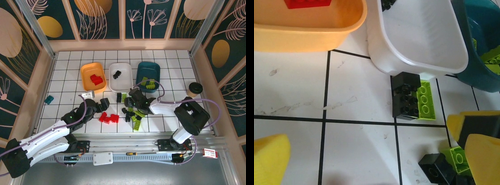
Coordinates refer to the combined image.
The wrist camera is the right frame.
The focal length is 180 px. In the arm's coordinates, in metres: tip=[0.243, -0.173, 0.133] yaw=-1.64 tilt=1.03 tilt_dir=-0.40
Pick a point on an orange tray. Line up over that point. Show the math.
Orange tray: pixel (299, 32)
Going straight down, the gripper lands at: (321, 156)
Offset right in the picture ≈ -0.051 m
Offset up in the picture ≈ 0.102 m
Picture right, in the arm's axes = (cos(yaw), sin(yaw)) = (cos(-1.64), sin(-1.64)) = (-0.069, -0.998)
Picture up, in the arm's axes = (-sin(yaw), cos(yaw)) = (0.998, -0.069)
Move = offset right × picture right + offset up × picture up = -0.051 × (-0.069, -0.998) + 0.102 × (0.998, -0.069) = (0.105, 0.044) m
New position = tip + move = (0.243, -0.173) + (0.105, 0.044) = (0.348, -0.129) m
Distance to move = √(0.105² + 0.044²) = 0.114 m
Lined up before moving (within 0.02 m)? 0.114 ≥ 0.02, so no
